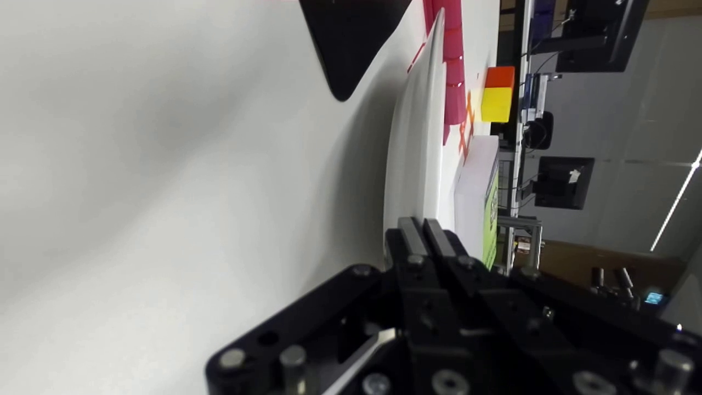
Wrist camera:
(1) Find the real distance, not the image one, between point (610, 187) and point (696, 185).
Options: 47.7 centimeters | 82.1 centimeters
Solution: 82.1 centimeters
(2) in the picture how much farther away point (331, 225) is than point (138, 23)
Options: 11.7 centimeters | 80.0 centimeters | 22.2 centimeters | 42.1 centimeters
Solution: 11.7 centimeters
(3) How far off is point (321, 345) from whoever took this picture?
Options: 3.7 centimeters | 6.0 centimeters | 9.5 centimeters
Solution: 9.5 centimeters
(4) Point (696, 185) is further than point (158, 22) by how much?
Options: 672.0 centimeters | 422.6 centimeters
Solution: 422.6 centimeters
